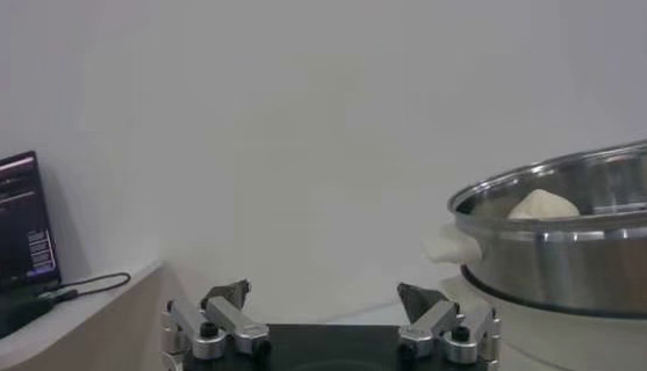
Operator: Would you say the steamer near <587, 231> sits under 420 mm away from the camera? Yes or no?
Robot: yes
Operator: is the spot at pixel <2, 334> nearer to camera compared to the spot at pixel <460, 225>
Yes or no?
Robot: no
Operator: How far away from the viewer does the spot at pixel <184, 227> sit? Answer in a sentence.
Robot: The spot at pixel <184, 227> sits about 710 mm away.
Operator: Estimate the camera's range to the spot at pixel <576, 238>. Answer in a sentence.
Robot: The depth is 269 mm.
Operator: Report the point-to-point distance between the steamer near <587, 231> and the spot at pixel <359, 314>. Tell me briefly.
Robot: 498 mm or so.
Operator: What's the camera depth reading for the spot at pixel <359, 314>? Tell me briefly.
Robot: 703 mm or so.
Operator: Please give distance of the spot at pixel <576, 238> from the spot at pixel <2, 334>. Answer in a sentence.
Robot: I get 611 mm.
